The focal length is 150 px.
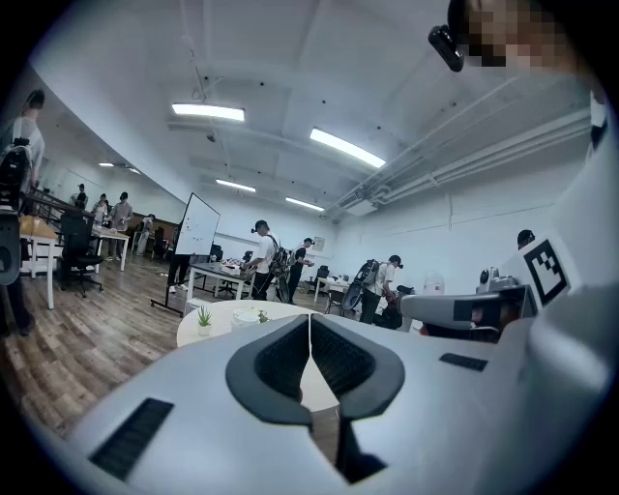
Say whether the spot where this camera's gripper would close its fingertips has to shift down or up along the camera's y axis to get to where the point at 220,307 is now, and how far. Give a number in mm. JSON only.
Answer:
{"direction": "down", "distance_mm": 336}

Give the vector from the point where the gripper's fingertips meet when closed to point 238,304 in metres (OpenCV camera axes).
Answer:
(-0.500, 0.367, 0.825)

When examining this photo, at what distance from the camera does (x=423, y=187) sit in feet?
6.785

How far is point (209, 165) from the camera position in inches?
136.85

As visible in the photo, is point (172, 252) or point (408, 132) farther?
point (408, 132)

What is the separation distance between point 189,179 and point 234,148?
1894 millimetres

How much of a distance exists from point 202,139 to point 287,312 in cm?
400.9

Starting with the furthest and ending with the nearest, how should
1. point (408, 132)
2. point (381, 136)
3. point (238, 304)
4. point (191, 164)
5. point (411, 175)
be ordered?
point (191, 164) > point (411, 175) > point (381, 136) > point (408, 132) > point (238, 304)

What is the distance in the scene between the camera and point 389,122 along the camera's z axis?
177.8cm

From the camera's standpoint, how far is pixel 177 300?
69.27 inches

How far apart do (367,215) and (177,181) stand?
5.432 meters

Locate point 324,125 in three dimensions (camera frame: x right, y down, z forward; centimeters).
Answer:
(29.1, -210.2, 212.6)

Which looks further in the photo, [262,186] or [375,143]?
[262,186]

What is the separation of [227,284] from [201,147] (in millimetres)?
3465

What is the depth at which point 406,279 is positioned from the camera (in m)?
2.382

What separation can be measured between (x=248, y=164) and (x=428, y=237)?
176.76 inches

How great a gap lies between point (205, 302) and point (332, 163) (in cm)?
350.3

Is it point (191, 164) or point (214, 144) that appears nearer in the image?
point (214, 144)

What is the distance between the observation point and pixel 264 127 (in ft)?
7.564

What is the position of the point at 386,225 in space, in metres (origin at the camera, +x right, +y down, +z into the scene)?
(1.902, -0.464, 3.271)

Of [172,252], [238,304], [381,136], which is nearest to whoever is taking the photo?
[238,304]

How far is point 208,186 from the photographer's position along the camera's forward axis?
4.393m

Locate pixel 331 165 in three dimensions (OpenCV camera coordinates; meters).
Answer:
(0.523, -1.777, 3.014)

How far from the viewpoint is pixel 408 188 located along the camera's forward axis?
2.305m

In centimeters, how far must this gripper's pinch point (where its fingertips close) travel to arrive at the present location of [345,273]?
453.9

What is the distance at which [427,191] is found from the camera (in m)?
2.281

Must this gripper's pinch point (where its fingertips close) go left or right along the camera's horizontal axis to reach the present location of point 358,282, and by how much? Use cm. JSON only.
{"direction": "right", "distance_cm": 77.5}
